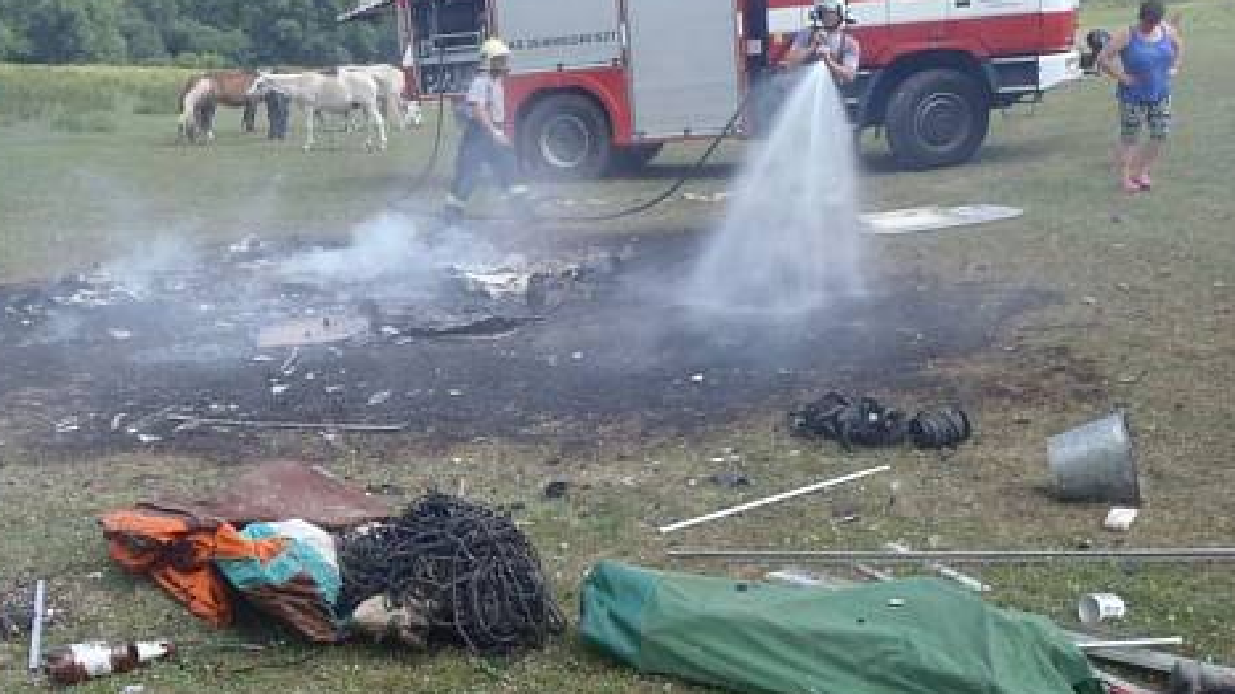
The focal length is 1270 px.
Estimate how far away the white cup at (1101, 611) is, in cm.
427.7
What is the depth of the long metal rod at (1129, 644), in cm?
407.8
